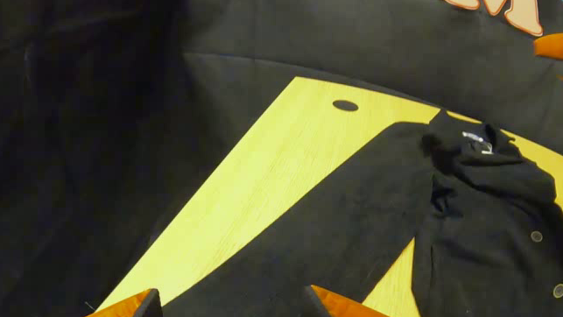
What's the distance from my viewpoint to the point at (x=292, y=234) in m? Number only.
0.244
camera to the point at (x=229, y=192) distance pls
Measure in m. Number only.
0.294
How far does the camera sit from the point at (x=15, y=297) in m? Number only.
0.238
